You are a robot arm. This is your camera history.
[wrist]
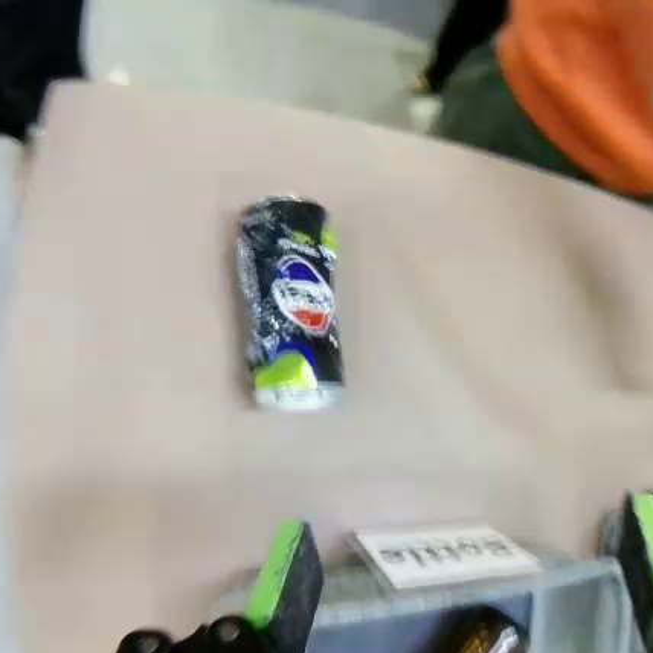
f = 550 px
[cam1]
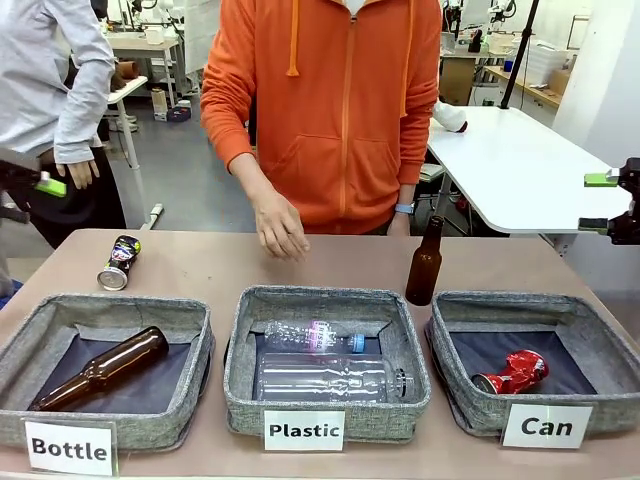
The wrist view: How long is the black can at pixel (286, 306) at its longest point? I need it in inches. Probably 5.3 inches.
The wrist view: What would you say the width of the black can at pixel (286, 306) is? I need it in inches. Best guess: 2.4 inches.
